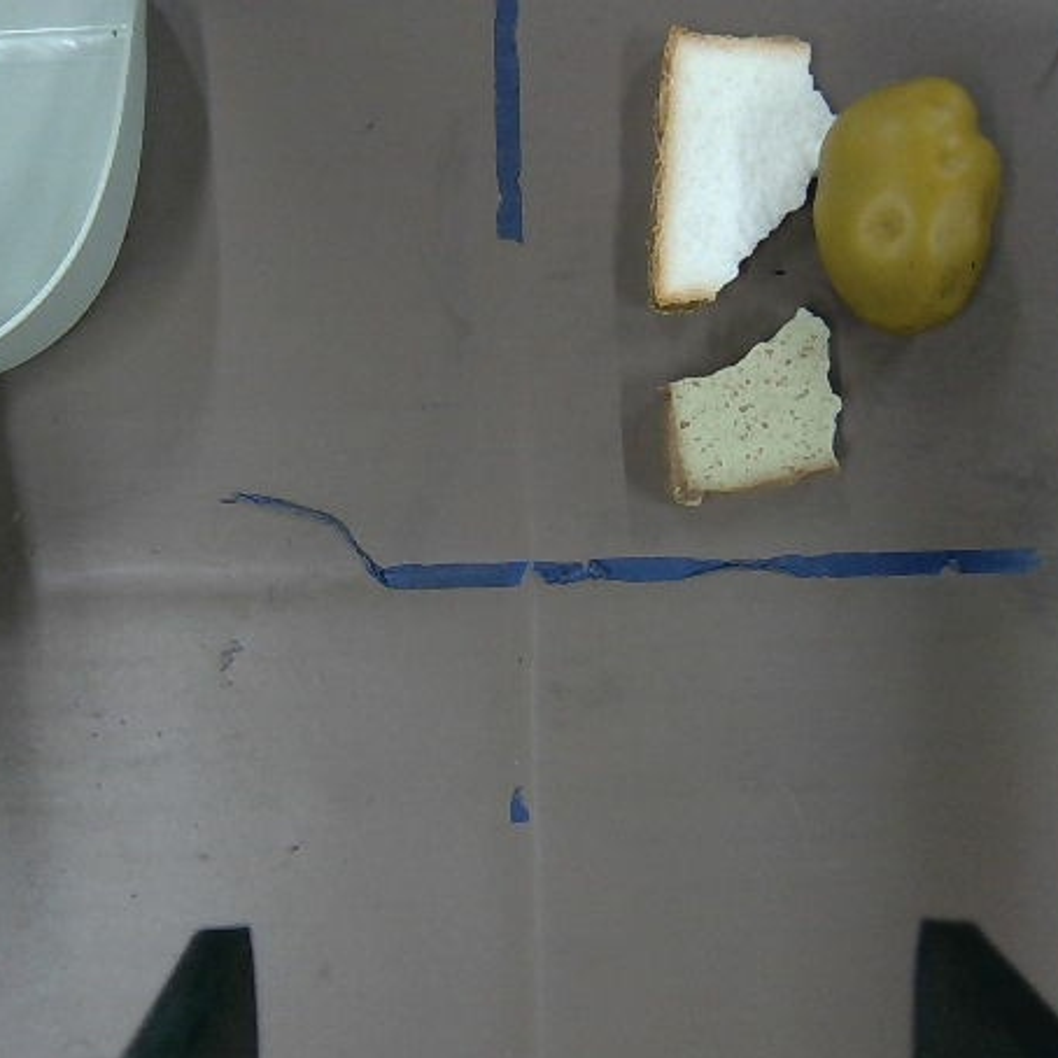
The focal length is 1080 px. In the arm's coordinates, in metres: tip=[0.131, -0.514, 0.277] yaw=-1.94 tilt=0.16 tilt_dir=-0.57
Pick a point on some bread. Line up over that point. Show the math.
Bread: pixel (732, 166)
Where the gripper would land: (513, 730)
Offset right in the picture ≈ 0.090 m
Offset up in the picture ≈ 0.220 m
Picture right, in the arm's axes = (cos(yaw), sin(yaw)) = (cos(-1.94), sin(-1.94)) = (-0.361, -0.933)
Picture up, in the arm's axes = (-sin(yaw), cos(yaw)) = (0.933, -0.361)
Move = offset right * picture right + offset up * picture up = 0.090 * (-0.361, -0.933) + 0.220 * (0.933, -0.361) = (0.173, -0.163) m
Goal = tip + move = (0.131, -0.514) + (0.173, -0.163) = (0.304, -0.677) m
Distance to move = sqrt(0.173^2 + (-0.163)^2) = 0.238 m
Lined up before the move (within 0.02 m)? 0.238 >= 0.02, so no
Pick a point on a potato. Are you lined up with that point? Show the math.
Potato: pixel (907, 206)
Where the gripper would land: (513, 730)
Offset right in the picture ≈ 0.143 m
Offset up in the picture ≈ 0.192 m
Picture right, in the arm's axes = (cos(yaw), sin(yaw)) = (cos(-1.94), sin(-1.94)) = (-0.361, -0.933)
Picture up, in the arm's axes = (-sin(yaw), cos(yaw)) = (0.933, -0.361)
Move = offset right * picture right + offset up * picture up = 0.143 * (-0.361, -0.933) + 0.192 * (0.933, -0.361) = (0.128, -0.203) m
Goal = tip + move = (0.131, -0.514) + (0.128, -0.203) = (0.259, -0.717) m
Distance to move = sqrt(0.128^2 + (-0.203)^2) = 0.240 m
Lined up (within 0.02 m)? 0.240 >= 0.02, so no
